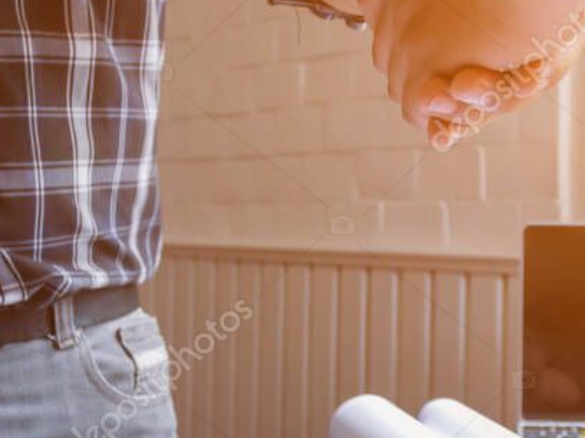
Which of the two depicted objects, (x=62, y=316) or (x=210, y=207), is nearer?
(x=62, y=316)

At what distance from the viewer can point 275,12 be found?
2.48 m

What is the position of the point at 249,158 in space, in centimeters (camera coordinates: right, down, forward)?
(-10, -14, 258)

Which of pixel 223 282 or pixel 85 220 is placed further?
pixel 223 282

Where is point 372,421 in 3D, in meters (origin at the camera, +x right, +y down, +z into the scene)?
(0.08, 0.19, 1.03)

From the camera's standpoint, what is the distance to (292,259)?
2.38 meters

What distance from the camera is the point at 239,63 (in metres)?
2.59

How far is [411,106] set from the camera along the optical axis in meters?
0.58

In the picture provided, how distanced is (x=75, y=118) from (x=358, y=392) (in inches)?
49.9

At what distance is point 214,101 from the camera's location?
269 cm

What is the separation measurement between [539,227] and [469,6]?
907 mm

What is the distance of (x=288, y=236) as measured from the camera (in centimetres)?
245

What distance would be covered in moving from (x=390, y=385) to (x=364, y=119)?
546mm

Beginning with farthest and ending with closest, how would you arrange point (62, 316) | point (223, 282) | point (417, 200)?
point (223, 282), point (417, 200), point (62, 316)

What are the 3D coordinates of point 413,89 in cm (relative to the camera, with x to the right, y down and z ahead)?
(6, -7, 56)

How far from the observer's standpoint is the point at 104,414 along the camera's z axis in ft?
3.38

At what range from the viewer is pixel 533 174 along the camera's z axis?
190 cm

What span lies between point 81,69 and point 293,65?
1.40m

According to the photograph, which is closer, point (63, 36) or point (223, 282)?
point (63, 36)

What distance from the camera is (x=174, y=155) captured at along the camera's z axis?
2.85 meters

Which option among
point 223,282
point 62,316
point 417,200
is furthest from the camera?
point 223,282

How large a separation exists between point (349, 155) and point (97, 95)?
1.26 metres

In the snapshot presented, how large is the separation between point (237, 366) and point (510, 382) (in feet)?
2.74
